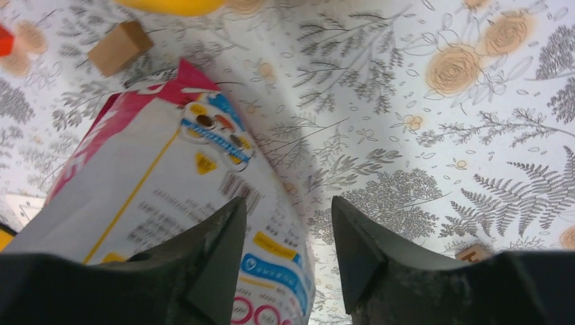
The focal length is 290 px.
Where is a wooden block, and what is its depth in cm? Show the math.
Position in the image: (126, 42)
Endpoints: (96, 66), (142, 29)
Apparent size = √((142 - 96)² + (66 - 29)²) = 59 px
True size ≈ 5.5 cm
Distance = focal length × true size / apparent size = 290 × 5.5 / 59 = 27.0 cm
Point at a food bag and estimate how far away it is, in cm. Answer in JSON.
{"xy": [166, 159], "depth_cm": 17.6}
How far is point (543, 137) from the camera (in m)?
0.254
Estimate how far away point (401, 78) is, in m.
0.248
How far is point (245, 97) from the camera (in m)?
0.282
